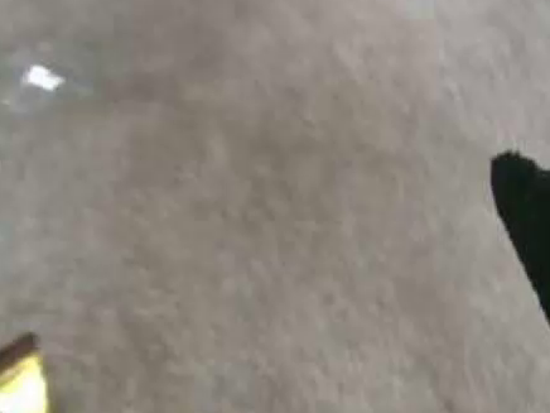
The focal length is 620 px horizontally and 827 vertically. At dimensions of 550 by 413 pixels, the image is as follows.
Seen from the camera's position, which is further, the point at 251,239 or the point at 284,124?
the point at 284,124

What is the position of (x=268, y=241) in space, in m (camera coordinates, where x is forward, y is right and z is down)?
(0.369, -0.005, 0.016)

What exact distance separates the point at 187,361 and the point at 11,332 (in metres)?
0.09

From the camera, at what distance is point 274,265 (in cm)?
36.1

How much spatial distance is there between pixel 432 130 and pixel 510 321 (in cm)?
12.6

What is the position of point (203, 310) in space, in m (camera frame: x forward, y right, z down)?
(0.333, -0.039, 0.042)

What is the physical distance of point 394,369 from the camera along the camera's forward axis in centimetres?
33.9

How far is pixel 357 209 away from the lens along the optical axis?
400 mm

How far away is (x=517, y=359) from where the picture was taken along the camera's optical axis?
1.184 ft

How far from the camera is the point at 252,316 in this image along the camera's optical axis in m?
0.34

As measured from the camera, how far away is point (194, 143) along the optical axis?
1.326 ft

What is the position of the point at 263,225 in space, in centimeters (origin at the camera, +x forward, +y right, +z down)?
(37.6, -0.8, 0.8)

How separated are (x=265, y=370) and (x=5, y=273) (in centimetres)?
14.3

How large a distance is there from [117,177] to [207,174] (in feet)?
0.18

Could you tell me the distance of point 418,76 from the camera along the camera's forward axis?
0.50m

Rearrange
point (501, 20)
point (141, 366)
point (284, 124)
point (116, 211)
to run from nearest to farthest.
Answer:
point (141, 366)
point (116, 211)
point (284, 124)
point (501, 20)

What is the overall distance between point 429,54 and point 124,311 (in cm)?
31.1

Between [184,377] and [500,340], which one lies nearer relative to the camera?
[184,377]

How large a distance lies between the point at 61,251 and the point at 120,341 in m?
0.06

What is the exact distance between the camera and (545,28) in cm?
57.7

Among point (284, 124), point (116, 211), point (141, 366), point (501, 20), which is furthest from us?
point (501, 20)

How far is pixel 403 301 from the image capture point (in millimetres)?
367
